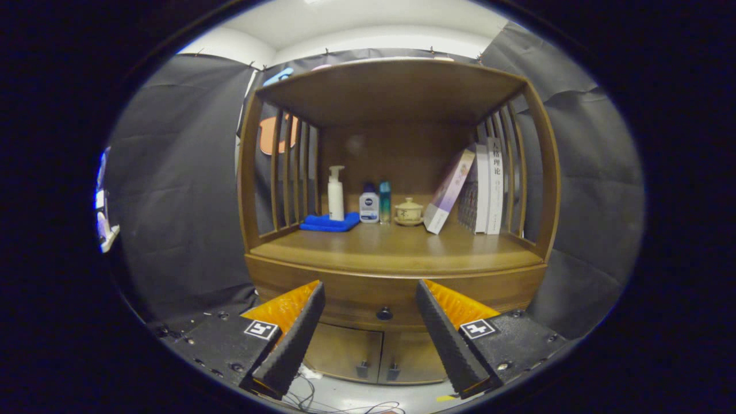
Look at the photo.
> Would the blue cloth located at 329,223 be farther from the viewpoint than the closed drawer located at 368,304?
yes
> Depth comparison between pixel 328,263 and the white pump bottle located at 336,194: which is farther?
the white pump bottle located at 336,194
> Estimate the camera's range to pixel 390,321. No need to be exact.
24 cm
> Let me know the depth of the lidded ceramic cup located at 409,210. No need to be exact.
50 cm
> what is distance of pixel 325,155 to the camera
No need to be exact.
60 cm
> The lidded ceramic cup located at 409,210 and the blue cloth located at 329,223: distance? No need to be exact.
22 cm
